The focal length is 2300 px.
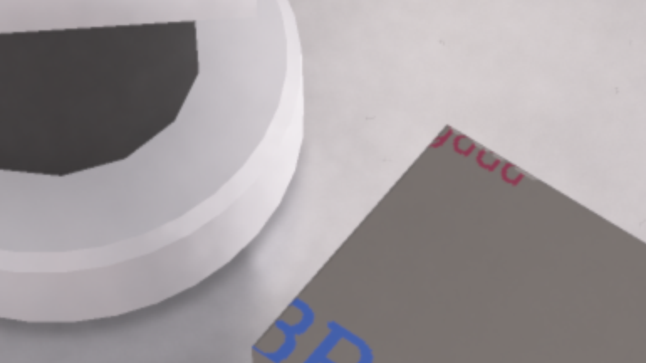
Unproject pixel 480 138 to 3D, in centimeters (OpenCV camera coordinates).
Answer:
(4.8, -1.3, 69.4)

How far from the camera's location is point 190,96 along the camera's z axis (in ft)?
2.169

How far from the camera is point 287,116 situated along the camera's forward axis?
0.660 m

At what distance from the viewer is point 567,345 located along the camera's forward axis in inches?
16.38

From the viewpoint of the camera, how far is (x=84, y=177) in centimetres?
64.6

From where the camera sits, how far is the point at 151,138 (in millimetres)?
653

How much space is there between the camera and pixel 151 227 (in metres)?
0.637

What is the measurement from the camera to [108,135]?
638 millimetres

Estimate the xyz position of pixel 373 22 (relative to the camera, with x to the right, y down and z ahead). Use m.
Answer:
(0.016, -0.049, 0.719)

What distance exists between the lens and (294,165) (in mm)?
682

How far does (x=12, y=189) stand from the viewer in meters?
0.645

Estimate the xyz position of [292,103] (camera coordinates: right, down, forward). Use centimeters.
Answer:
(-0.9, -2.2, 66.3)
